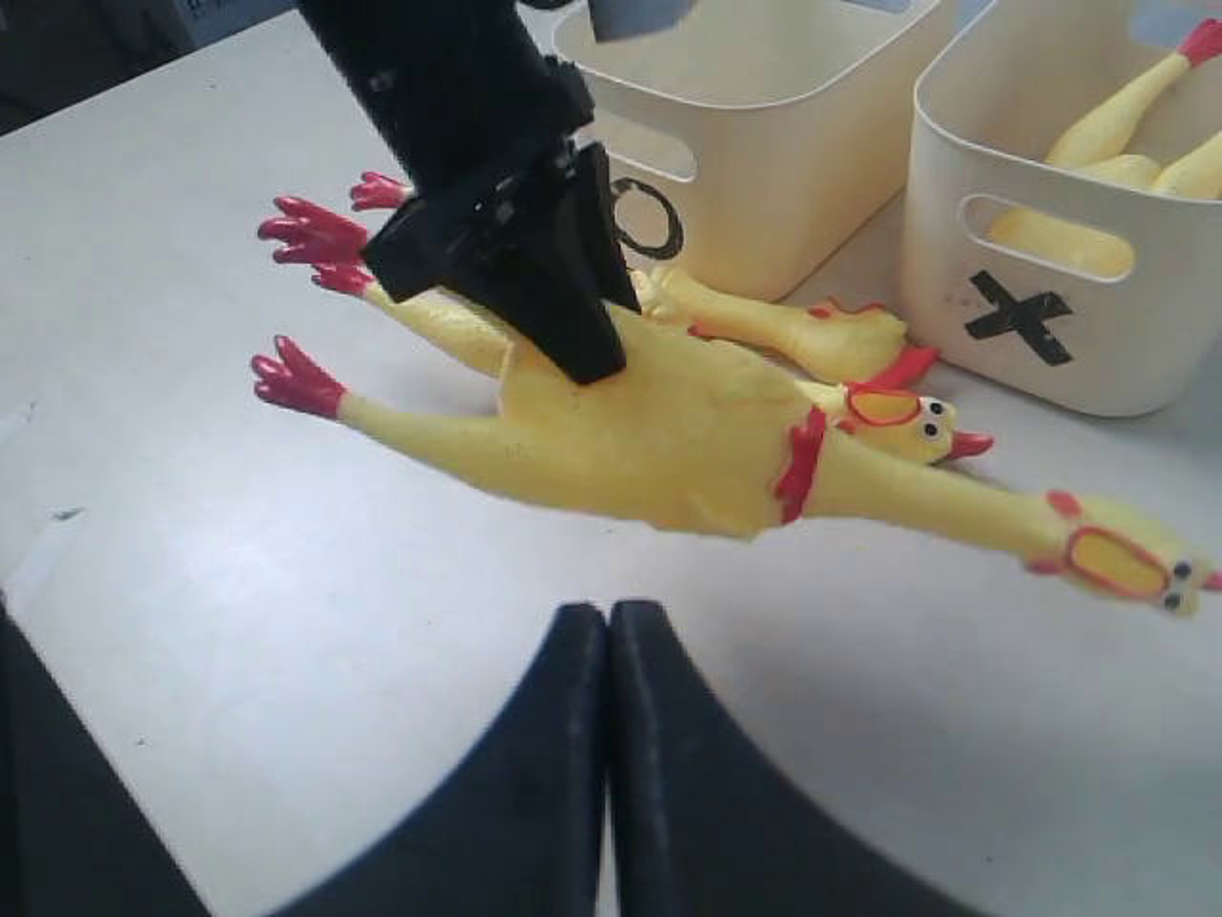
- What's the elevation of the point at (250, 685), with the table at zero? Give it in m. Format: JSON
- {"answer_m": 0.000}
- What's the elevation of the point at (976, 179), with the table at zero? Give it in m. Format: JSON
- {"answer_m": 0.127}
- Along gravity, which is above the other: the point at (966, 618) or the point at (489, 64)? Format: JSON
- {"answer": "point at (489, 64)"}
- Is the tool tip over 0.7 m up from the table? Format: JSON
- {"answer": false}
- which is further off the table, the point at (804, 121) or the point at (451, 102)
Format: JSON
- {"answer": "point at (451, 102)"}
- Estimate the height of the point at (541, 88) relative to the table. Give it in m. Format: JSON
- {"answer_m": 0.264}
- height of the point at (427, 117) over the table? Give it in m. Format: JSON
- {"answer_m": 0.265}
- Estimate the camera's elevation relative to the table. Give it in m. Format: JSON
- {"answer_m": 0.387}
